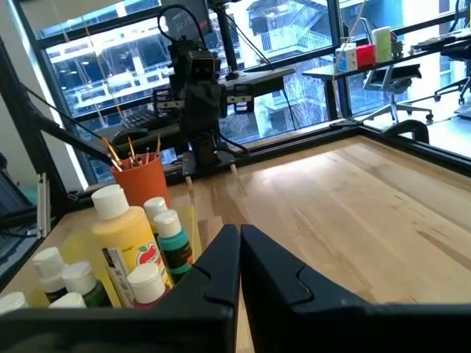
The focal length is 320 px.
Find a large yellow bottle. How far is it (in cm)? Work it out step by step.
Position in the image: (122, 233)
Endpoints: (103, 253), (151, 233)
Apparent span = √((151 − 103)² + (253 − 233)²) = 52 px
Actual span ≈ 4.4 cm
Distance from the camera = focal length × actual span / apparent span = 320 × 4.4 / 52 = 27.1 cm
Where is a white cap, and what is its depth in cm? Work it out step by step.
Position in the image: (111, 205)
Endpoints: (95, 207), (125, 196)
Apparent span = √((125 − 95)² + (207 − 196)²) = 32 px
Actual span ≈ 2.6 cm
Distance from the camera = focal length × actual span / apparent span = 320 × 2.6 / 32 = 26.0 cm
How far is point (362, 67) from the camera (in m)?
2.236
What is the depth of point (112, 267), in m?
0.283
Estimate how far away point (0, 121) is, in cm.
334.6
